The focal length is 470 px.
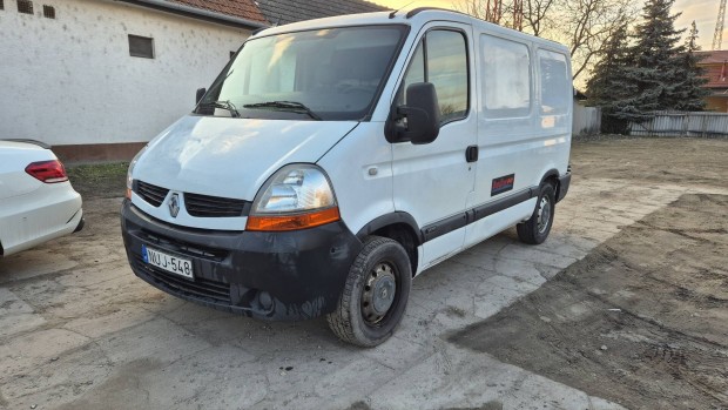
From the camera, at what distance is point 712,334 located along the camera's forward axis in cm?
348

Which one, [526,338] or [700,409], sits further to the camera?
[526,338]

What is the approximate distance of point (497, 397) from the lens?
2.65 m

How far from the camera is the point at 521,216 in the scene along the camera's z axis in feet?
16.2

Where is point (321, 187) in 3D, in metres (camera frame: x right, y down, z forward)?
(-0.24, -0.10, 2.60)

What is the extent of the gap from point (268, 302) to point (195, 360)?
740 millimetres

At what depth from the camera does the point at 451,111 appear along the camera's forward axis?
352cm

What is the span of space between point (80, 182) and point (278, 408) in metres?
7.72

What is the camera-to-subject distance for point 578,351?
3.18 m

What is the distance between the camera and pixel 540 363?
9.89 feet

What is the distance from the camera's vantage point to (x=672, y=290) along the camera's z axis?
4.32 metres

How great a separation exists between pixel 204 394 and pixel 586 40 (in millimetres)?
26524

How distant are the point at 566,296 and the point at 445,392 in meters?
1.96

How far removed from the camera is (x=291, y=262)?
255cm

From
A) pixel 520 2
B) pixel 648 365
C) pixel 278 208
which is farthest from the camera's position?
pixel 520 2

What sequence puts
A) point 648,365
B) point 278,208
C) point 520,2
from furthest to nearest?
point 520,2 > point 648,365 > point 278,208

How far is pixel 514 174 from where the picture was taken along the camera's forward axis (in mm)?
4531

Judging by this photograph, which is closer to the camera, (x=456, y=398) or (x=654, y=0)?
(x=456, y=398)

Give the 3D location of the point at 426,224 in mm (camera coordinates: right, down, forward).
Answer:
(455, 144, 3416)

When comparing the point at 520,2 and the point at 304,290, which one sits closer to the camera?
the point at 304,290

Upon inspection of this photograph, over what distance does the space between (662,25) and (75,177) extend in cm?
2792

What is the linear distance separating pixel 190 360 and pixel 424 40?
262cm

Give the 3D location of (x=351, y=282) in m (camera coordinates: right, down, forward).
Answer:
(-0.07, 0.46, 2.81)
